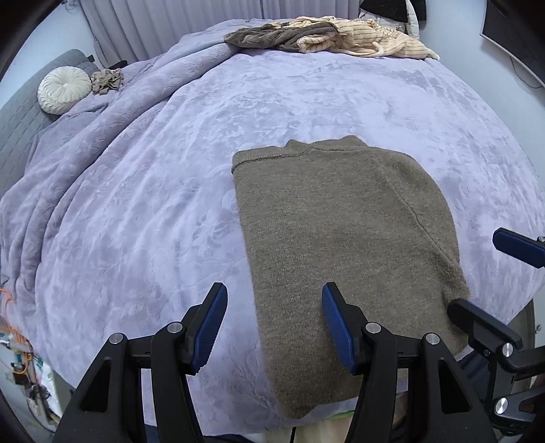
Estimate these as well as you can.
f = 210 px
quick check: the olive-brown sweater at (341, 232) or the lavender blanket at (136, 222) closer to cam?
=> the olive-brown sweater
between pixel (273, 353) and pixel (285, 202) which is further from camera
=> pixel (285, 202)
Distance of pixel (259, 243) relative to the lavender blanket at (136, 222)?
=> approximately 20.4 cm
